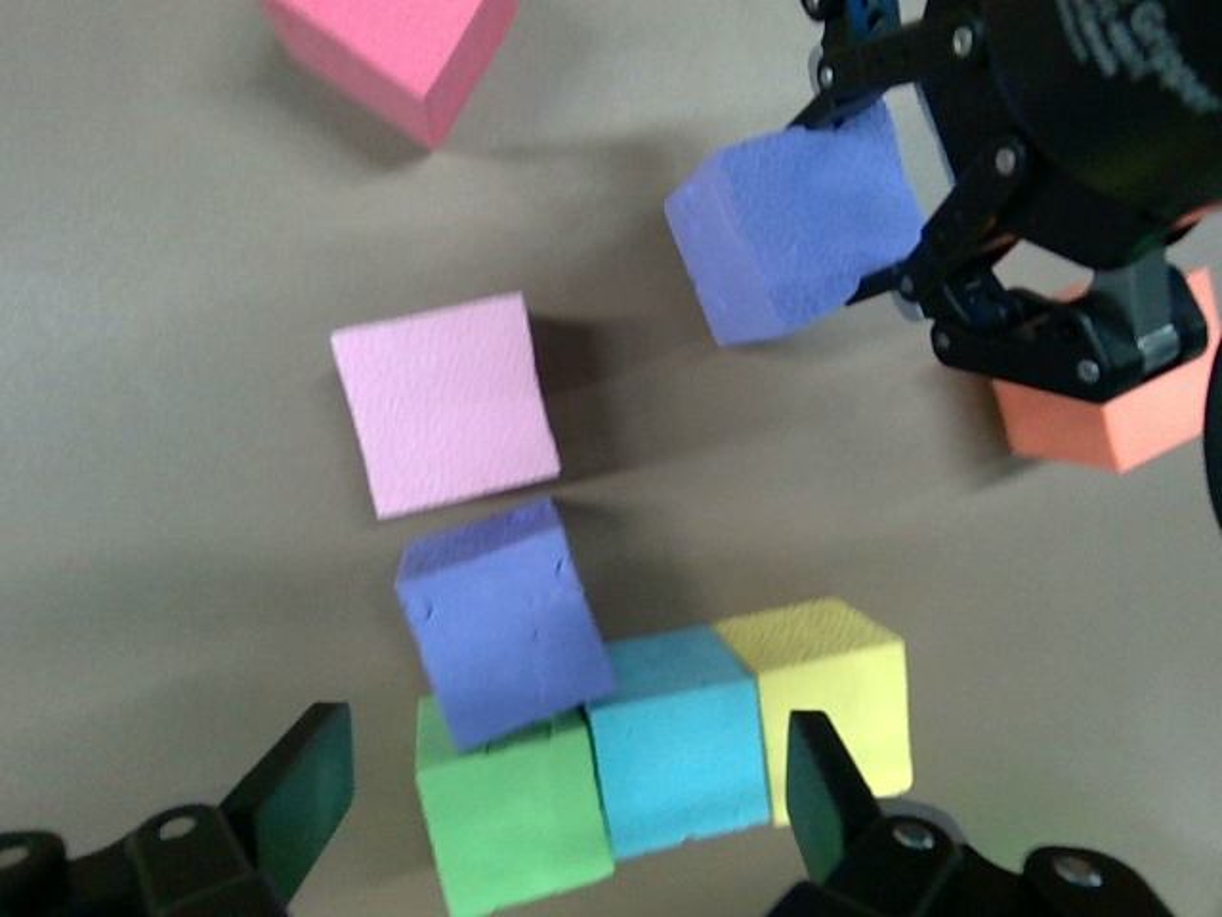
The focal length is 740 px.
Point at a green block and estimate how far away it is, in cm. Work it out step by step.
Pixel: (510, 807)
Endpoints: (424, 811), (595, 779)
Span in the image = √((595 − 424)² + (811 − 779)²) = 174 px
True span ≈ 5.9 cm
Depth = focal length × true span ÷ span in the image = 740 × 5.9 ÷ 174 = 25.1 cm
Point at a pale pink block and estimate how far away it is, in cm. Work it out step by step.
Pixel: (440, 383)
Endpoints: (425, 314), (467, 497)
Span in the image = √((467 − 425)² + (497 − 314)²) = 188 px
True span ≈ 5.9 cm
Depth = focal length × true span ÷ span in the image = 740 × 5.9 ÷ 188 = 23.2 cm
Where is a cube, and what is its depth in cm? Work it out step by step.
Pixel: (676, 730)
Endpoints: (660, 635), (696, 836)
Span in the image = √((696 − 660)² + (836 − 635)²) = 204 px
True span ≈ 7.7 cm
Depth = focal length × true span ÷ span in the image = 740 × 7.7 ÷ 204 = 27.9 cm
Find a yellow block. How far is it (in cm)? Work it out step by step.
Pixel: (816, 654)
Endpoints: (762, 720), (906, 681)
Span in the image = √((906 − 762)² + (720 − 681)²) = 149 px
True span ≈ 5.8 cm
Depth = focal length × true span ÷ span in the image = 740 × 5.8 ÷ 149 = 28.8 cm
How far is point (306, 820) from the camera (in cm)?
13.0
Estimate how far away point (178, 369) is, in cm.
27.4
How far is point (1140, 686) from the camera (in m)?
0.375
